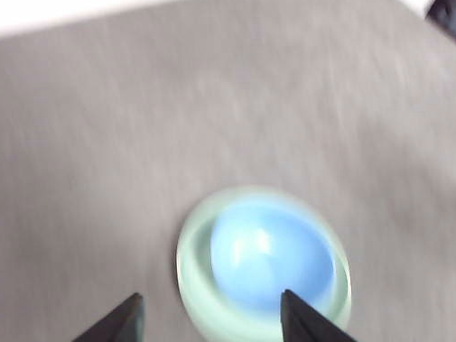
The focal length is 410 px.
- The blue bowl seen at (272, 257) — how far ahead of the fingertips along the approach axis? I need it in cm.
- 32.7 centimeters.
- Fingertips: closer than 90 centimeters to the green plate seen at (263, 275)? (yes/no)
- Yes.
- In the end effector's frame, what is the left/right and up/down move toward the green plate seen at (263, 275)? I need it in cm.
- Right: 5.6 centimeters and down: 17.0 centimeters.
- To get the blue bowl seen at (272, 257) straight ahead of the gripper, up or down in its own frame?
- Down.
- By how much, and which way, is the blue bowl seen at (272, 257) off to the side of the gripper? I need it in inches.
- Right: 2.7 inches.
